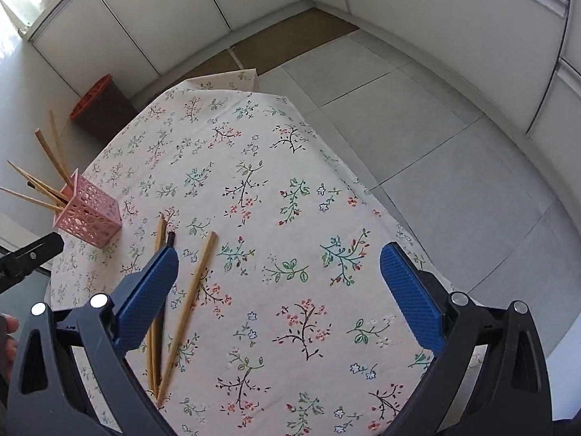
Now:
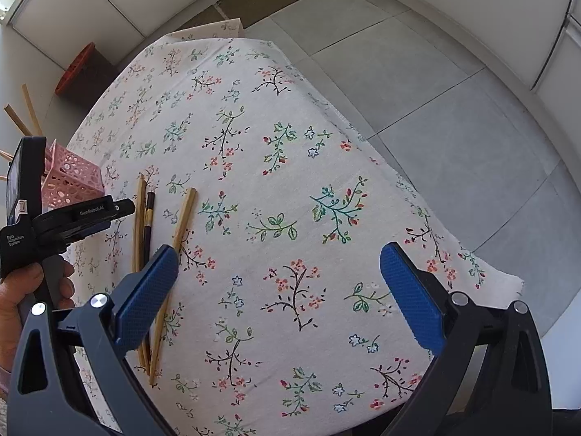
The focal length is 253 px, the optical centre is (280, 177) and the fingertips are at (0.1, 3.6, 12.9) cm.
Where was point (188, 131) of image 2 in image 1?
[209, 178]
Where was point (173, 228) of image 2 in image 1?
[193, 266]
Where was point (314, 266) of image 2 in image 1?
[322, 304]
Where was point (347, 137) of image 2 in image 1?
[354, 193]
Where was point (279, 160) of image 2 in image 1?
[294, 213]
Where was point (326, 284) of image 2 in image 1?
[332, 320]
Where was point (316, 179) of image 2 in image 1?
[326, 230]
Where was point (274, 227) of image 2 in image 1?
[288, 270]
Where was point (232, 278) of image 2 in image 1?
[247, 313]
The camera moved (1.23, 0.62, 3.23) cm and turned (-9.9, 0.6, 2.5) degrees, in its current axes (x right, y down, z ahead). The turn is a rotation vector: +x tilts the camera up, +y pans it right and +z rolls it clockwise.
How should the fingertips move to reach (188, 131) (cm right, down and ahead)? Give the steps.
Same point in image 1: (209, 178)
Lens distortion: too large to triangulate
Depth ≈ 28.6 cm
Right of the camera ≈ -11.0 cm
Down from the camera ≈ -5.6 cm
Offset = (right, down, depth) - fingertips = (-11.0, -5.6, 28.6) - (0.1, 3.6, 12.9) = (-11.1, -9.2, 15.7) cm
Between the fingers? no
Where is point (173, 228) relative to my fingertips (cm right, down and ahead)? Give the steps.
Same point in image 1: (193, 266)
Lens distortion: small
With the camera's turn undone = (193, 266) rotated by (9.9, -0.6, -2.5) degrees = (197, 223)
Disparity in x = 197 - 173 = 24 px
Pixels from centre = 197 - 280 = -83 px
Depth = (focal length · move right - pixels from centre · move ahead) / disparity = (253 · 1.23 - (-83) · 3.23) / 24 = (311.19 - (-268.09)) / 24 = 579.28 / 24 = 24.1 cm
Right of the camera ≈ -11.0 cm
Down from the camera ≈ 5.3 cm
Offset = (right, down, depth) - fingertips = (-11.0, 5.3, 24.1) - (0.1, 3.6, 12.9) = (-11.1, 1.7, 11.2) cm
Between the fingers? no
